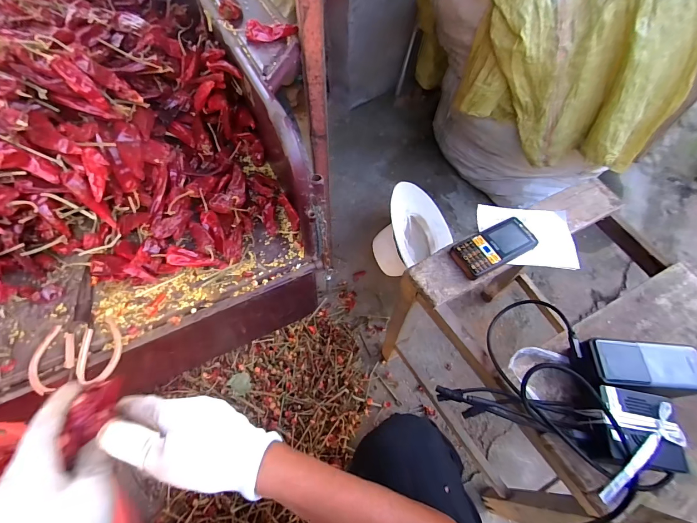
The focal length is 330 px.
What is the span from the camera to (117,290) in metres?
0.498

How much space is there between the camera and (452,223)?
108.6cm

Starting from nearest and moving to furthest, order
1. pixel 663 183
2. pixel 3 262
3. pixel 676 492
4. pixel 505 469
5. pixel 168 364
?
pixel 676 492 < pixel 3 262 < pixel 505 469 < pixel 168 364 < pixel 663 183

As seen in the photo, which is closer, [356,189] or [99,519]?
[99,519]

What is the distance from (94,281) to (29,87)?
280 mm

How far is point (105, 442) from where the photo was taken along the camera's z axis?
0.253 meters

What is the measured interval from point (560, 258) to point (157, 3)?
985 mm

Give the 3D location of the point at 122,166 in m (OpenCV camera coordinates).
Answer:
(-0.359, -0.151, 0.524)

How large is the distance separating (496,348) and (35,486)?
2.846 feet

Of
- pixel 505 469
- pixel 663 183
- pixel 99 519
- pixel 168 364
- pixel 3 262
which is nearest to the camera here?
pixel 99 519

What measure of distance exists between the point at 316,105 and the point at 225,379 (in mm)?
585

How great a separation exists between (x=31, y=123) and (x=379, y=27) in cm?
106.6

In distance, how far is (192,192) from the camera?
0.532m

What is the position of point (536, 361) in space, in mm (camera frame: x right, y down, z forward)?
(242, 130, 425)

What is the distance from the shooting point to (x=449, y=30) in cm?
81.3

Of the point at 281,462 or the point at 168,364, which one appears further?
the point at 168,364

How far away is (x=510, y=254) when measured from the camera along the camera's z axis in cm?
47.7

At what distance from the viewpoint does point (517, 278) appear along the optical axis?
0.814m

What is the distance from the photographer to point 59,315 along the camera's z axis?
480 millimetres

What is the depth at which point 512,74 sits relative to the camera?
2.314 feet

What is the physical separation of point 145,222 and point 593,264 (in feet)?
3.944

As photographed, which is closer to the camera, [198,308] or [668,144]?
[198,308]

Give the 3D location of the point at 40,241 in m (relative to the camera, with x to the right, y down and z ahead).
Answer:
(-0.476, -0.031, 0.511)
